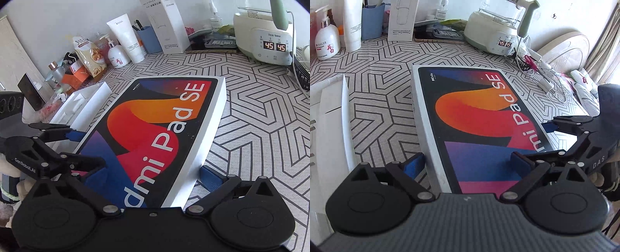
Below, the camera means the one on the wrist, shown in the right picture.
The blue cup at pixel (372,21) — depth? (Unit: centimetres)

25.7 centimetres

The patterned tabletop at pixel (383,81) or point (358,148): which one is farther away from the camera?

the patterned tabletop at pixel (383,81)

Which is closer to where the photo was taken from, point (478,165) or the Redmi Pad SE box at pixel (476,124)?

point (478,165)

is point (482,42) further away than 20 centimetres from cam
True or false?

true

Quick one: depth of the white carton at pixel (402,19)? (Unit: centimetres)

27.9 centimetres

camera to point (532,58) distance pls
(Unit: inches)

21.8 inches

